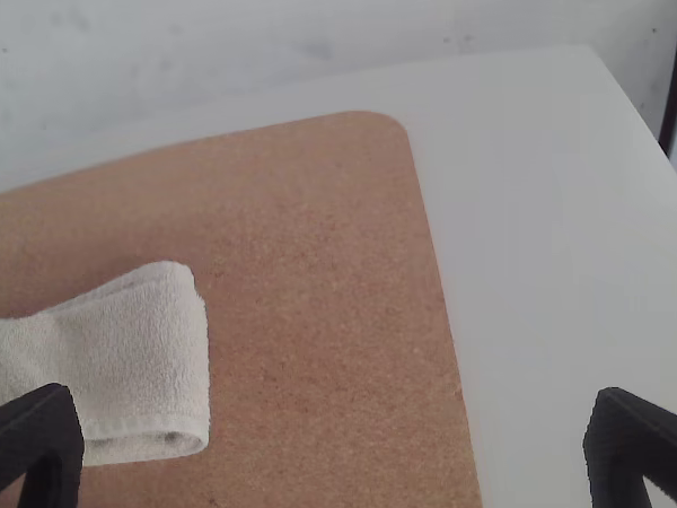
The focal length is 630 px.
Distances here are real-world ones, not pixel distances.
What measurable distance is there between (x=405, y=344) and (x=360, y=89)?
0.767 ft

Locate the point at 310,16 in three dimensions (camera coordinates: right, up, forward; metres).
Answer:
(-0.035, 0.302, 0.736)

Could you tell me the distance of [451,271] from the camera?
34.6cm

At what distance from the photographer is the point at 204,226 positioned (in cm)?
39.3

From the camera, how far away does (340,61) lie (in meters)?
0.798

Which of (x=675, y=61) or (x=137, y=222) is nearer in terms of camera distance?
(x=137, y=222)

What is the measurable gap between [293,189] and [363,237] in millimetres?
66

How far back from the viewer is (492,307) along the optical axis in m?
0.325

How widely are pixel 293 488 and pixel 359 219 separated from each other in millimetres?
167

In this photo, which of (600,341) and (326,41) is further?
(326,41)

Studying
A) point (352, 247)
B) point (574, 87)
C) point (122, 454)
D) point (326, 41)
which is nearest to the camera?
point (122, 454)

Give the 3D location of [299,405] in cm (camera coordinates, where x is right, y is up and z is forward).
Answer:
(-1.9, -7.5, 30.2)

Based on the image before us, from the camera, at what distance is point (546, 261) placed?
0.339 metres

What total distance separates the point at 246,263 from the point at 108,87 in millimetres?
533

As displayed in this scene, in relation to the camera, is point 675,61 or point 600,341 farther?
point 675,61

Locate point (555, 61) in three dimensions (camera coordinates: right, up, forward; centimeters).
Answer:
(17.9, 16.0, 46.3)

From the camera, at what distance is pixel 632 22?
2.537ft

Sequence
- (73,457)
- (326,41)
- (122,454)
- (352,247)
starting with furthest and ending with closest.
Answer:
(326,41), (352,247), (122,454), (73,457)

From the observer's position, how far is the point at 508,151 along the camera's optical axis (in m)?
0.401

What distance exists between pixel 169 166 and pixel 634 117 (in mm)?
350

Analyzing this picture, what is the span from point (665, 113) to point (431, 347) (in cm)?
86.8

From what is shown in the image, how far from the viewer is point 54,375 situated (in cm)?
32.2

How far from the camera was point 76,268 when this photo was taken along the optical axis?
393mm
